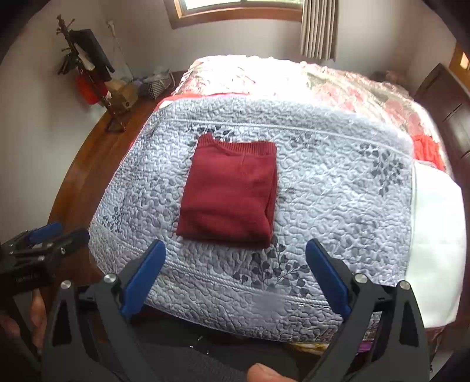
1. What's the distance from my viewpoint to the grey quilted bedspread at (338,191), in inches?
17.6 in
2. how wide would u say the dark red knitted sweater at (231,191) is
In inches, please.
9.5 in
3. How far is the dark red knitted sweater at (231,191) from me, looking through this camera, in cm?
44.9 cm
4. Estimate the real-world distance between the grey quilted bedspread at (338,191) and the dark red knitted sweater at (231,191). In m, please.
0.298 m
